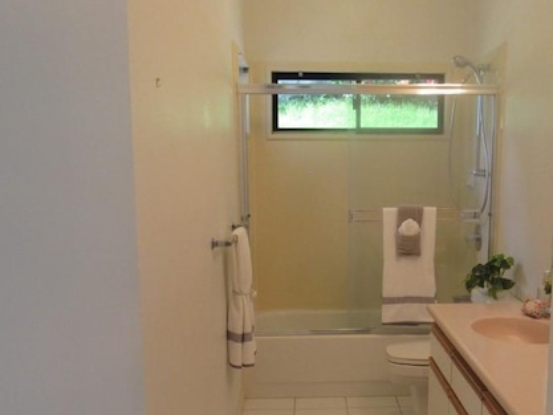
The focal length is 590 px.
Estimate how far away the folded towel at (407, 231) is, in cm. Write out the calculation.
Opposite edges: (410, 206), (407, 256)
True size ≈ 30.7 cm
Size in pixels = √((410 - 407)² + (256 - 206)²) = 50 px
Depth = focal length × true size / size in pixels = 590 × 30.7 / 50 = 362.3 cm
